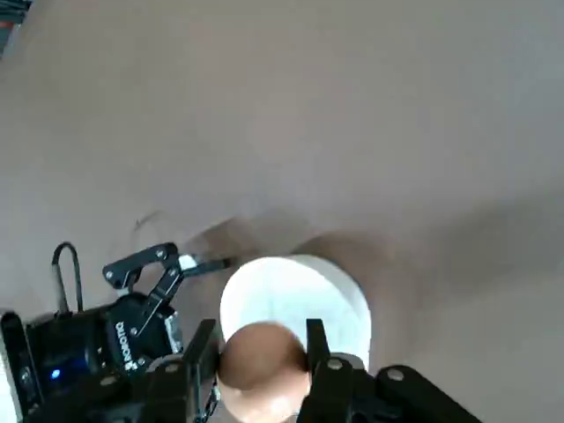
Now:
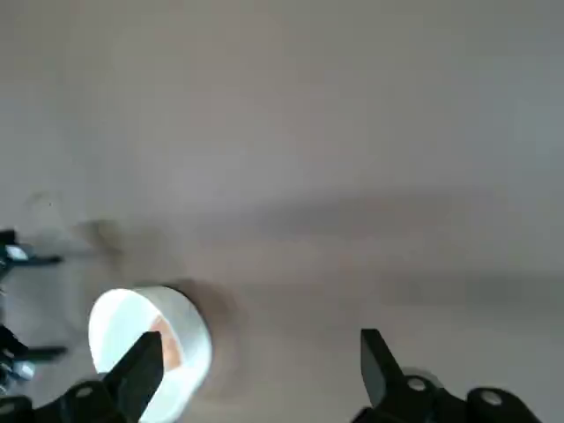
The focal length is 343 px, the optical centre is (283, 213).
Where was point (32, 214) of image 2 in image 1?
[128, 244]
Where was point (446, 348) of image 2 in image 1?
out of view
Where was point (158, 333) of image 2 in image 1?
on the gripper
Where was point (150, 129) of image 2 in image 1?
[234, 88]
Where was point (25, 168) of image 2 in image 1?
[111, 199]
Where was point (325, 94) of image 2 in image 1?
out of view
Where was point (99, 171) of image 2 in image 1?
[188, 163]
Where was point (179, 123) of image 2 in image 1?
[266, 64]
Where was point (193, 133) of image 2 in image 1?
[287, 65]
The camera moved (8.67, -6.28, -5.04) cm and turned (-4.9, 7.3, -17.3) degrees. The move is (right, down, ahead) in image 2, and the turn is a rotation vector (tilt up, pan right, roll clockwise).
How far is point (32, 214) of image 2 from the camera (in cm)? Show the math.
In image 1: (128, 244)
Lens distortion: small
With the camera's turn undone = (128, 244) rotated by (4.9, -7.3, 17.3) degrees = (74, 158)
Disparity in y = 158 - 214 = -56 px
Pixels from centre = 158 - 213 = -55 px
Depth = (focal length * move down - pixels from centre * move ahead) / disparity = (343 * (-6.28) - (-55) * (-5.04)) / (-56) = (-2154.04 - 277.2) / (-56) = -2431.24 / (-56) = 43.4 cm
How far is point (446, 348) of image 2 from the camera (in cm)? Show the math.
In image 1: out of view, so can't triangulate
Depth by eye: about 22.1 cm
